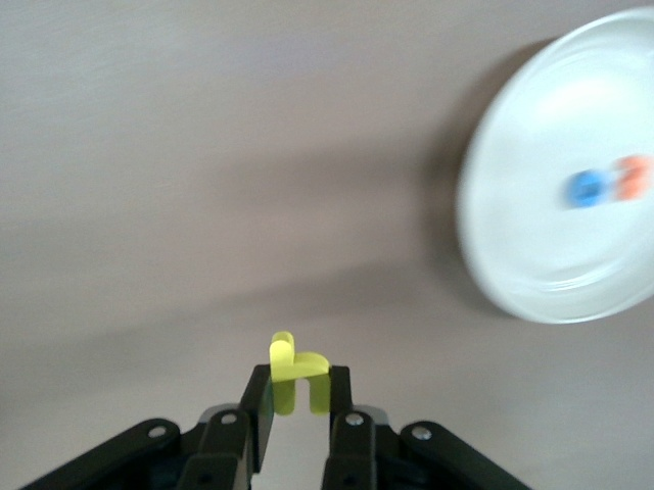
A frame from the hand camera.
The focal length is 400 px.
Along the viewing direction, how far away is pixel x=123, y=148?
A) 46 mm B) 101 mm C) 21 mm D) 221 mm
D)
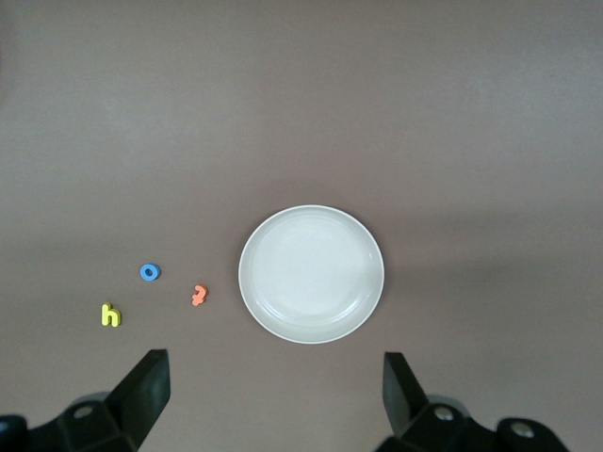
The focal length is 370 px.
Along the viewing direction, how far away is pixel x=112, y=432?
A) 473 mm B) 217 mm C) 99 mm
C)
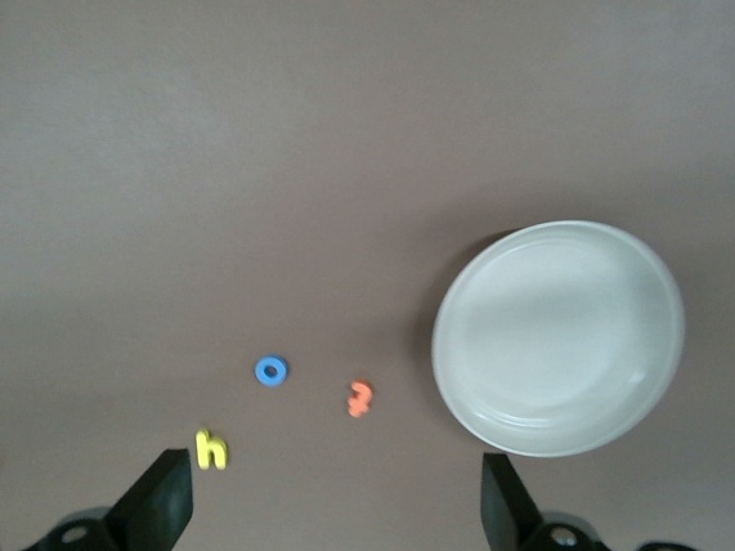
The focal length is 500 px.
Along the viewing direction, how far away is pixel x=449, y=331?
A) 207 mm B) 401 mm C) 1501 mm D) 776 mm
B)
